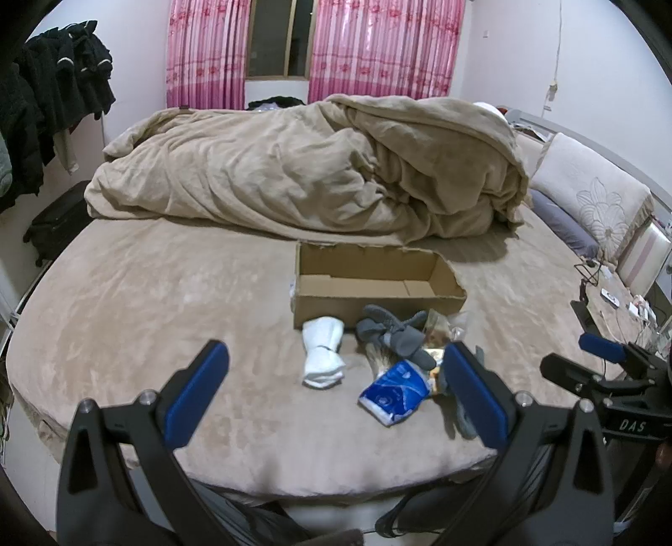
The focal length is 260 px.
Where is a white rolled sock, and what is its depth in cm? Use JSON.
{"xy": [321, 353], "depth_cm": 29.7}
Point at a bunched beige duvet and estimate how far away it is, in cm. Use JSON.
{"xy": [311, 172], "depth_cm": 46.2}
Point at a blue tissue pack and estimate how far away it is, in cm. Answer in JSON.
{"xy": [395, 393], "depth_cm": 27.0}
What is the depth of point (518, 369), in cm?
32.8
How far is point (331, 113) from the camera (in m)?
0.575
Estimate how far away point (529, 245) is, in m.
0.691
